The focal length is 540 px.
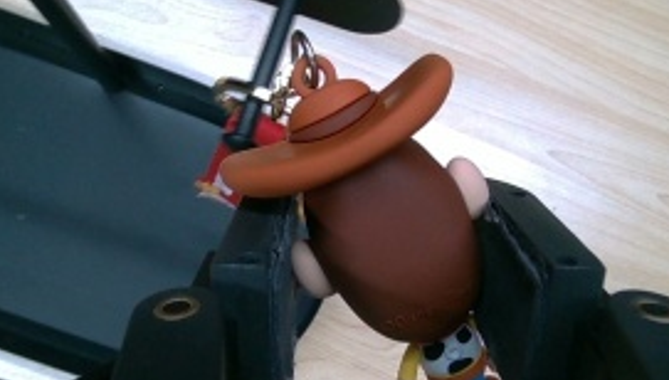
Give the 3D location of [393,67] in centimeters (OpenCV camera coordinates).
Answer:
(3.5, -7.3, 32.0)

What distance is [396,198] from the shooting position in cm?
8.7

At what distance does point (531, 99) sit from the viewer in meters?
0.33

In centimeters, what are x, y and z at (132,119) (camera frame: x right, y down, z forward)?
(-11.1, -3.9, 29.7)

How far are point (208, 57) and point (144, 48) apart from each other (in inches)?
1.42

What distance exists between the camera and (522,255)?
0.08 metres

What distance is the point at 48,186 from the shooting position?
11.32 inches

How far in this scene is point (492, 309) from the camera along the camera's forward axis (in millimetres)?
89

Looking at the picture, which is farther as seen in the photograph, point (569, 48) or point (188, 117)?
point (569, 48)

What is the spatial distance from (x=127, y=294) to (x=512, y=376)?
24.6 centimetres

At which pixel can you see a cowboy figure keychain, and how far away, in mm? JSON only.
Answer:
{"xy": [391, 240], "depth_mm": 87}

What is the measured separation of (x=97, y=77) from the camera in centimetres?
28.3

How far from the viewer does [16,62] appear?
0.967ft

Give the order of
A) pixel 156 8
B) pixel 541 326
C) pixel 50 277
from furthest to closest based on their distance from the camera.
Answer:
1. pixel 156 8
2. pixel 50 277
3. pixel 541 326

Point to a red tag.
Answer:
(216,164)

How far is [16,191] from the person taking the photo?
285 mm

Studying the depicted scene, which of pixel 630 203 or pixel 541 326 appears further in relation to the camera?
pixel 630 203

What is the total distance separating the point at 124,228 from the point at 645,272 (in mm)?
303
